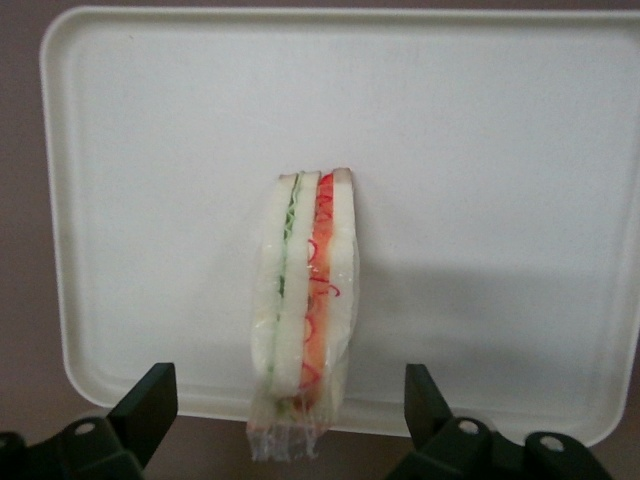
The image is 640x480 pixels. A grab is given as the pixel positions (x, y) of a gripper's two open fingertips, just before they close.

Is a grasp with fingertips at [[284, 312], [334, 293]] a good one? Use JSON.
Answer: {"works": false, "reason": "too_narrow"}

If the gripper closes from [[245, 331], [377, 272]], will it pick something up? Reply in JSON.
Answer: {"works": true}

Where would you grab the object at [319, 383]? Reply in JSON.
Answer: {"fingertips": [[239, 300], [377, 304]]}

